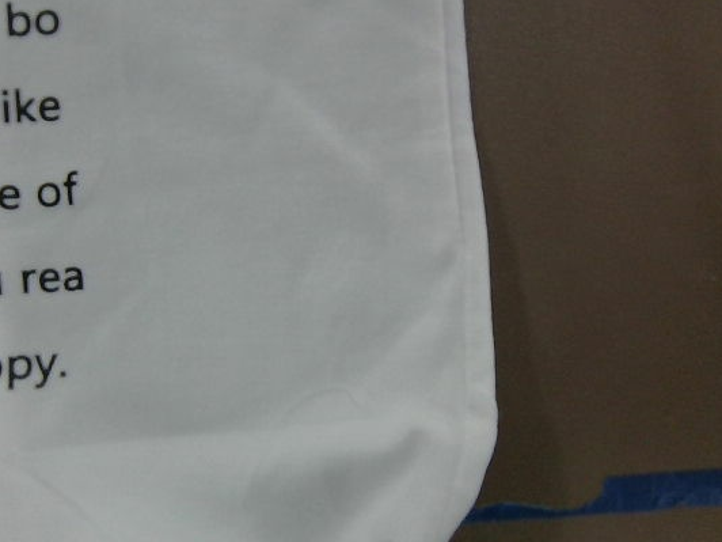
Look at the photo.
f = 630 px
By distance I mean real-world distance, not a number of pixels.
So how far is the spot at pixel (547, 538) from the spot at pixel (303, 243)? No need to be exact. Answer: ~4 inches.
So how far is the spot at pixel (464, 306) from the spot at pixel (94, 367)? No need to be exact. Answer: ~4 inches.
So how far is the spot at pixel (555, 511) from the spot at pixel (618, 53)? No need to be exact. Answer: ~5 inches.
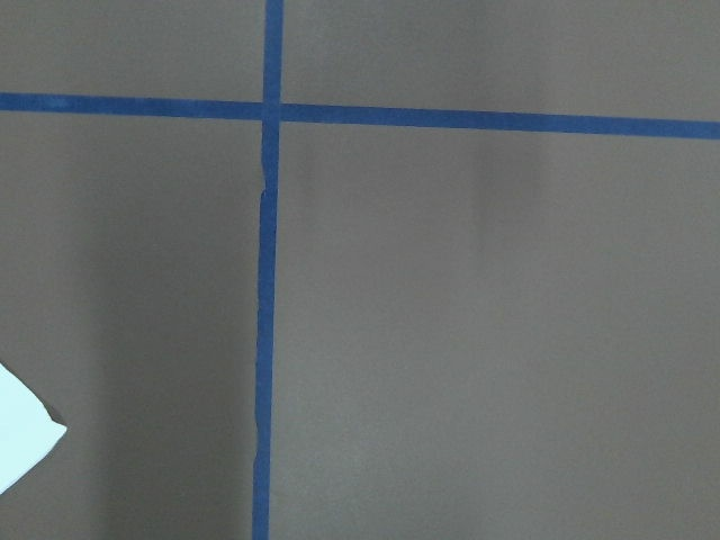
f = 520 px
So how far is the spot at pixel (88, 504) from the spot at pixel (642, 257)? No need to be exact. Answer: ~14 inches.
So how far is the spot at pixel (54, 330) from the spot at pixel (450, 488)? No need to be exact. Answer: ~10 inches.
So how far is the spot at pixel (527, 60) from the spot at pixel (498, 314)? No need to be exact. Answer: ~6 inches.
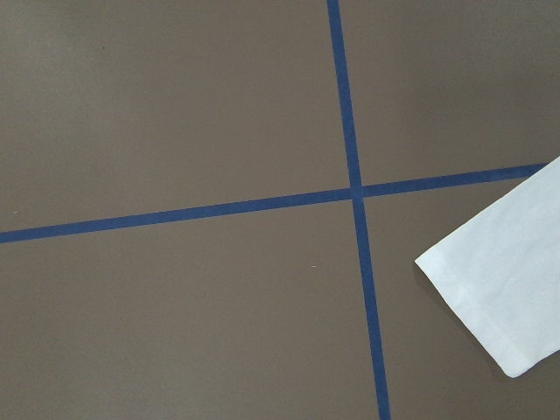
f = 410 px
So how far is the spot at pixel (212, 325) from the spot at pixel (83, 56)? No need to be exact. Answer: ~11 inches.
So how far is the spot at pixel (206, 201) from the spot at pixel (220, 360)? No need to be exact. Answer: ~6 inches.
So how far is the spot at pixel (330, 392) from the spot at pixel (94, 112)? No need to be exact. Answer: ~13 inches.
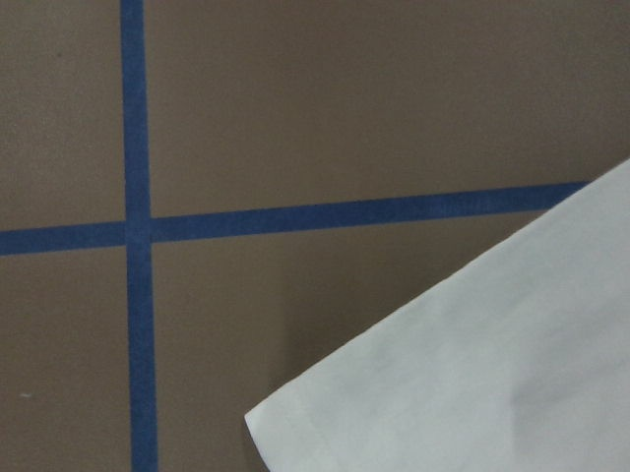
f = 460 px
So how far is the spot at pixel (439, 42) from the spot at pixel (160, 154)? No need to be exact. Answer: ~5 inches.
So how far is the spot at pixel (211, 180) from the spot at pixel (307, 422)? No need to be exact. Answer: ~4 inches.
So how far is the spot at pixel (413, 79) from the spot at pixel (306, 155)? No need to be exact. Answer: ~2 inches.
